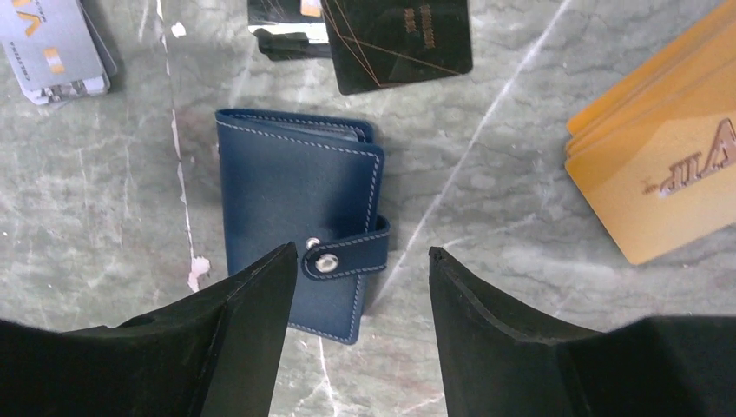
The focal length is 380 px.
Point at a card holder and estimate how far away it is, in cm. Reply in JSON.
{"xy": [299, 160], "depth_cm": 15.9}
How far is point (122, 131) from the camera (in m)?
0.20
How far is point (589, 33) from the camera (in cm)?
13.2
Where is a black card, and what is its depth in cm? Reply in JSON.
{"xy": [399, 39], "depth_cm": 14.5}
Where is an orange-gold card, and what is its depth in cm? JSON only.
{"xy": [653, 175], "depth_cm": 14.0}
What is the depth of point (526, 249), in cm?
16.8
